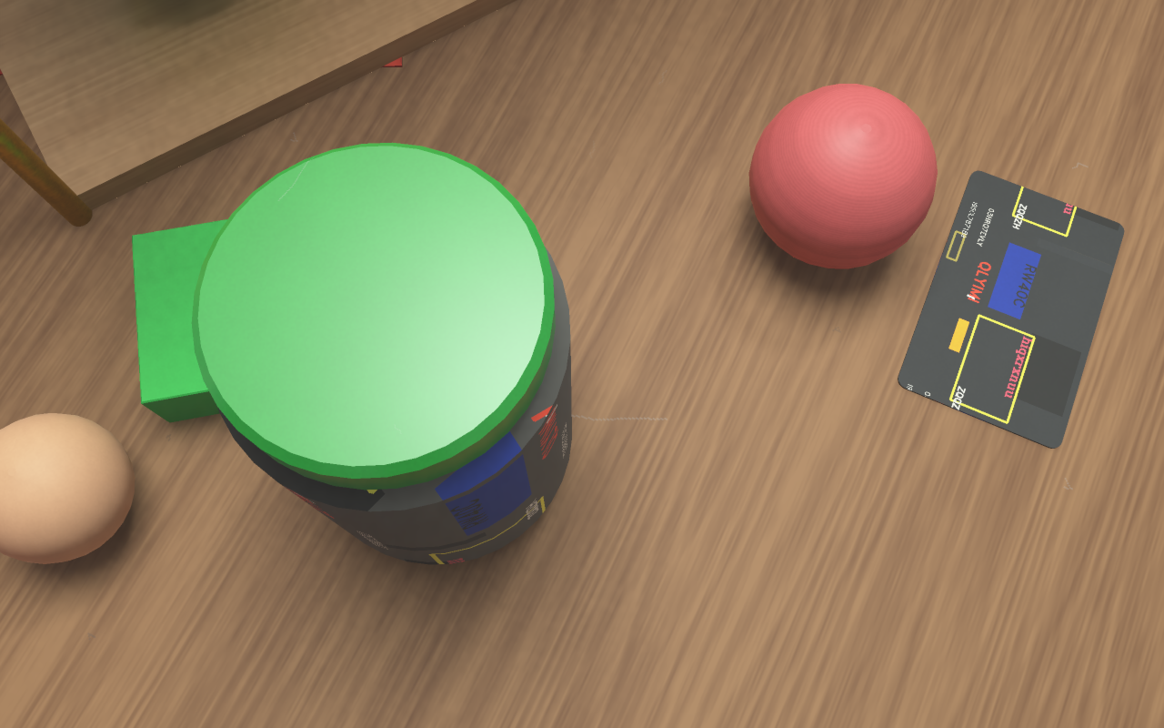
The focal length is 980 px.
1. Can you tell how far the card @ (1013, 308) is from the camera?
approximately 32.3cm
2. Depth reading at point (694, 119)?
approximately 34.6cm
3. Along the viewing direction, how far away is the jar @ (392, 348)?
approximately 19.6cm
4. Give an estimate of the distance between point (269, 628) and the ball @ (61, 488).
approximately 7.1cm
